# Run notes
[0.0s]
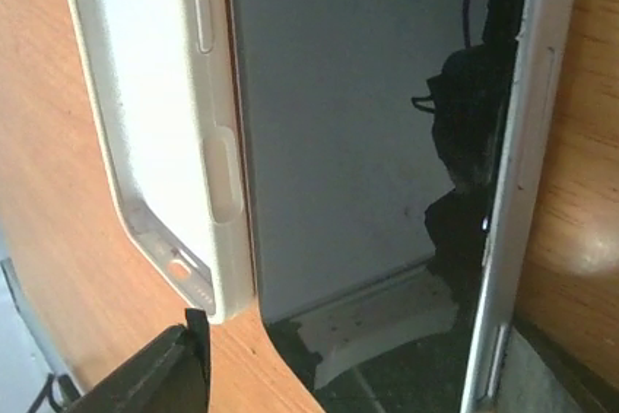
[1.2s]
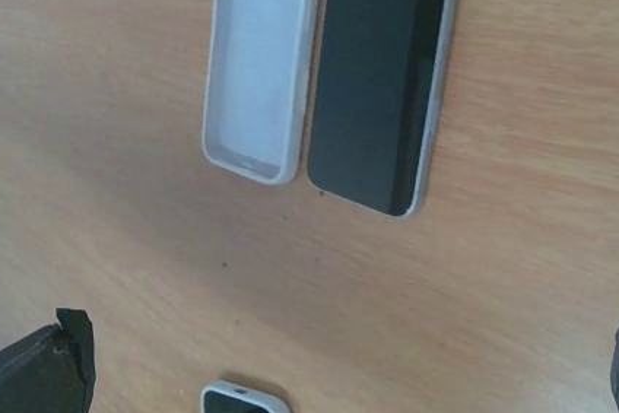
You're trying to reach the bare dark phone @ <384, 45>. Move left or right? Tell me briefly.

Right, no doubt.

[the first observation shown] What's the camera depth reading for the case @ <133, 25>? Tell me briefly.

Roughly 162 mm.

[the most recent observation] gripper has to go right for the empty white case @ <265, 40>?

nope

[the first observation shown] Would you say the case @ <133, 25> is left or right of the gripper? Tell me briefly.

Left!

